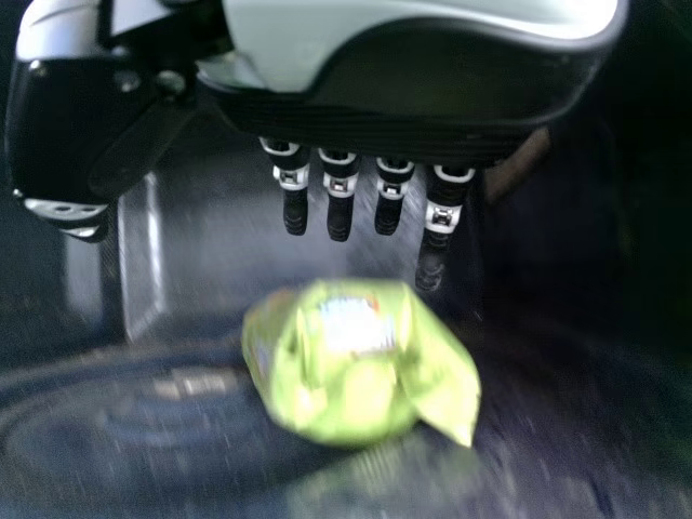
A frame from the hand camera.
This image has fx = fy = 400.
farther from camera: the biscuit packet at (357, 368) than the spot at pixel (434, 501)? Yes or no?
Yes.
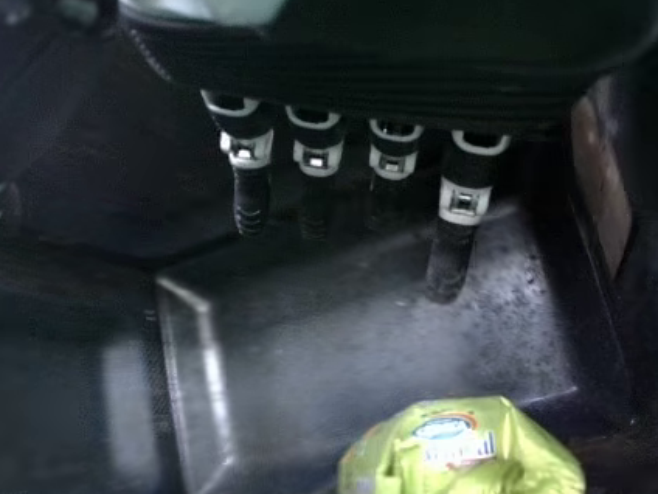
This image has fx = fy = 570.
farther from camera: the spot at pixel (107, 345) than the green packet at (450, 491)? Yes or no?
Yes.
